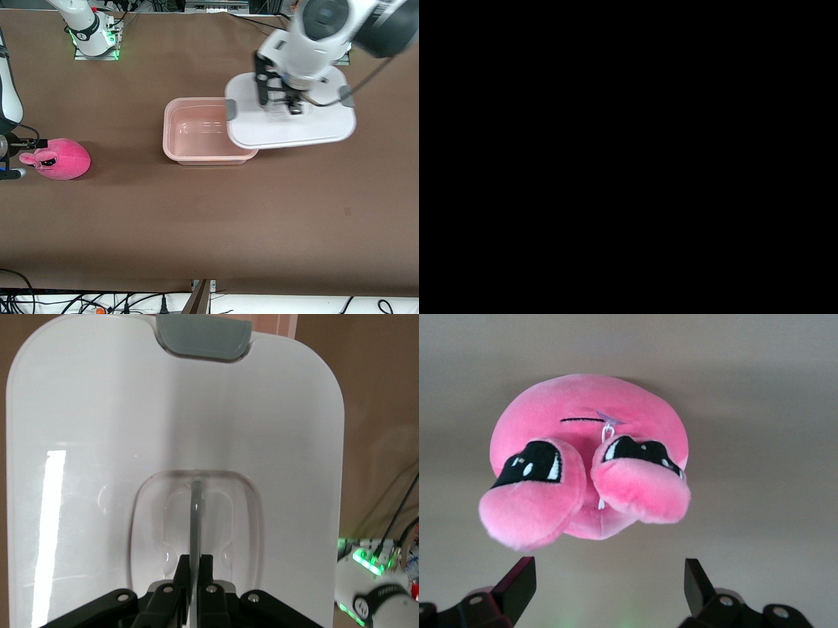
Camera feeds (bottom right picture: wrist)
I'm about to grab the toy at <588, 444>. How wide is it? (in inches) Approx. 6.7 in
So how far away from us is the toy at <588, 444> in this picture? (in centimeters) Approx. 16.8 cm
